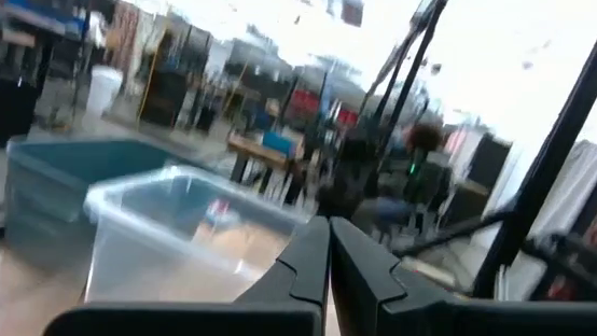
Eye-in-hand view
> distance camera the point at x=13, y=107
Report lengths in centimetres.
273.8 centimetres
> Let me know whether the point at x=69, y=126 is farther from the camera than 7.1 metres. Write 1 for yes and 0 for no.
0
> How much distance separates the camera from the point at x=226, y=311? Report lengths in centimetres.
3.4 centimetres
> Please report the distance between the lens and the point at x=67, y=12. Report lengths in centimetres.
382.4 centimetres
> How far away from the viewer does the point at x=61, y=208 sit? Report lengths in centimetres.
35.7 centimetres
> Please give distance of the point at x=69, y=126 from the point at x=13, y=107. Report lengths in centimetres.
114.5 centimetres
